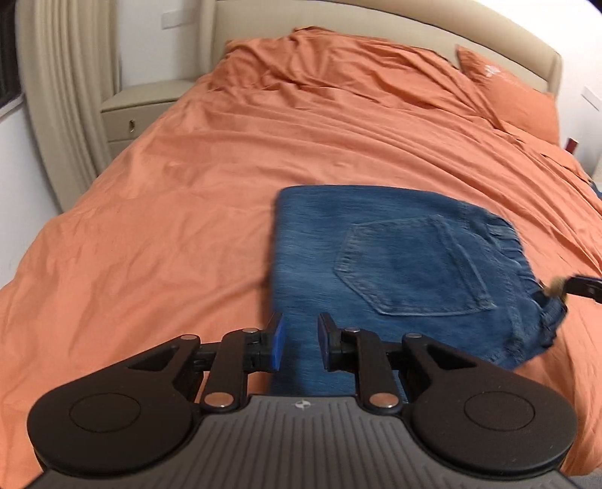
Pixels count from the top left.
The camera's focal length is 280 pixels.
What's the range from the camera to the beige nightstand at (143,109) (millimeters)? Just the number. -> 888
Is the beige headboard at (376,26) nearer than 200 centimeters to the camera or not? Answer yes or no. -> yes
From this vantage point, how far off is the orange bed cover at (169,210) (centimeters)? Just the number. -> 30.2
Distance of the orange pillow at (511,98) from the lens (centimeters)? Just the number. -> 82.3
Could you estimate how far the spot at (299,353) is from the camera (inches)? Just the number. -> 8.1
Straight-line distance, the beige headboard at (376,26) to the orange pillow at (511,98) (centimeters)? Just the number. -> 66.7
